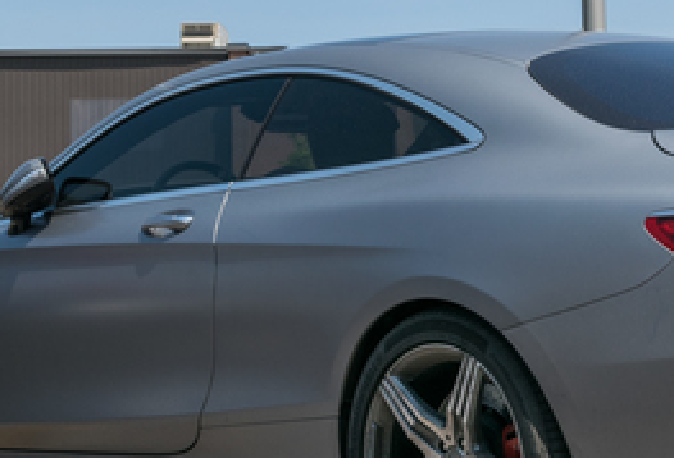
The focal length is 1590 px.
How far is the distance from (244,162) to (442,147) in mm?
776

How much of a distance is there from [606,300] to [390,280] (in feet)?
2.14

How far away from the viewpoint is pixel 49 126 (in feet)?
149

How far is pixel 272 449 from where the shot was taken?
4.36 metres

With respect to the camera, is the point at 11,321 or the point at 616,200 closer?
the point at 616,200

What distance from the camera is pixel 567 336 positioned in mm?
3583

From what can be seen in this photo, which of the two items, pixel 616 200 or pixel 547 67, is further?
pixel 547 67

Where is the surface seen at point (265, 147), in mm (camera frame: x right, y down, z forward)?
(-209, -241, 4718)

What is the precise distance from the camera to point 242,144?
15.6ft

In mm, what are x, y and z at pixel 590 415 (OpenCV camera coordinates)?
(567, 420, 3561)

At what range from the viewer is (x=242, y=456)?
175 inches

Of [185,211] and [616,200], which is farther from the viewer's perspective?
[185,211]

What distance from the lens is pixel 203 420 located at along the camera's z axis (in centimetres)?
455

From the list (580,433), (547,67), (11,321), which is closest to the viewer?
(580,433)

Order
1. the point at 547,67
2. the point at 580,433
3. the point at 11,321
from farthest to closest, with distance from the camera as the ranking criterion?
1. the point at 11,321
2. the point at 547,67
3. the point at 580,433

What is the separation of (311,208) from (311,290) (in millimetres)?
240

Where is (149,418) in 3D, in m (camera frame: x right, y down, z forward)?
(-0.53, 0.54, 4.72)

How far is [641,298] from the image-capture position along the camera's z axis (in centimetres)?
348

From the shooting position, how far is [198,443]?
458 centimetres

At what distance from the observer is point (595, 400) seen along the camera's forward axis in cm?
355

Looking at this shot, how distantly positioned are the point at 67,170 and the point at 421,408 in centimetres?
194

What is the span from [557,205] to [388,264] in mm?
513

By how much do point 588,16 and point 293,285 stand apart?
607 centimetres
